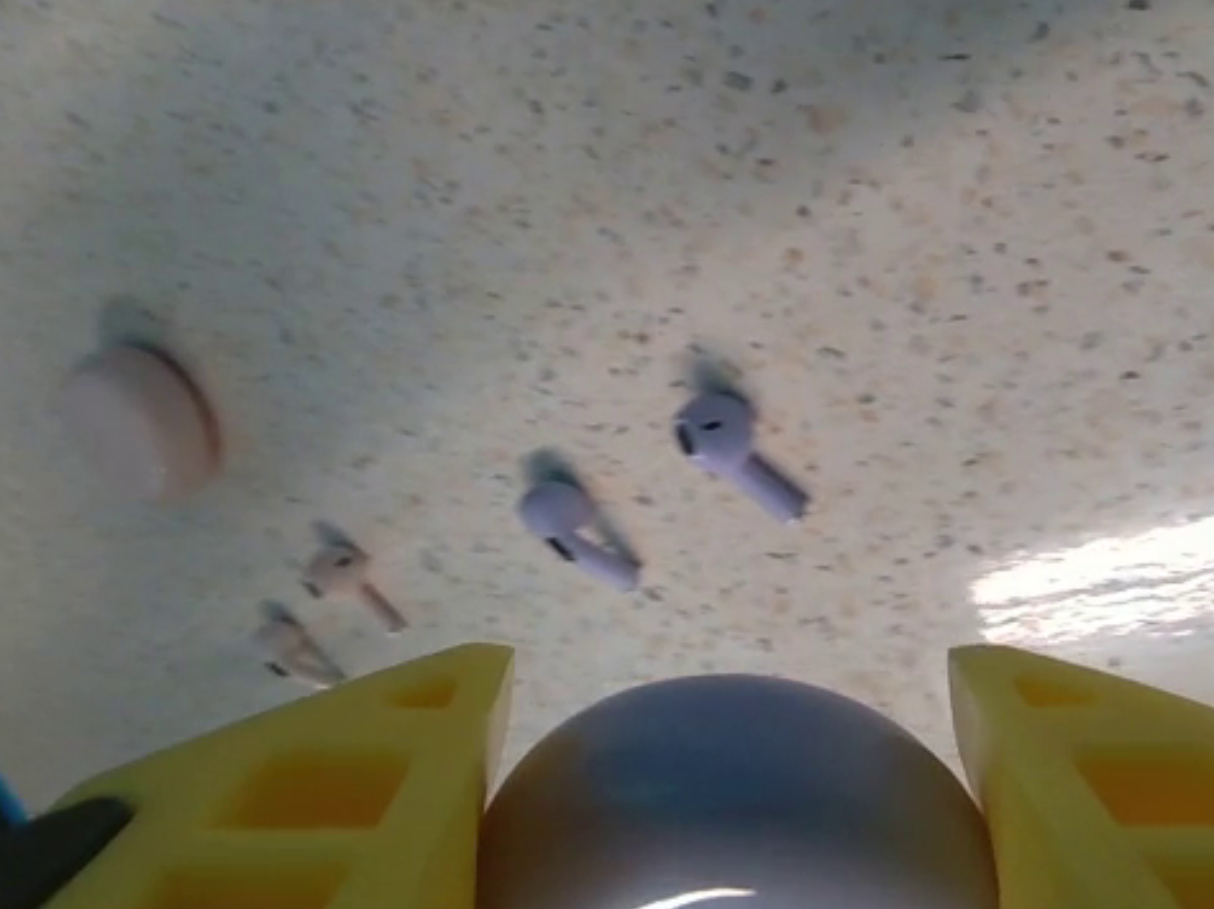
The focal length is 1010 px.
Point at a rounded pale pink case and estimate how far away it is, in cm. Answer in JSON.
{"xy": [139, 418], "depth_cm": 28.0}
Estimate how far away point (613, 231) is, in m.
0.20
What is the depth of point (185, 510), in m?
0.33
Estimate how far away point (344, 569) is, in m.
0.28
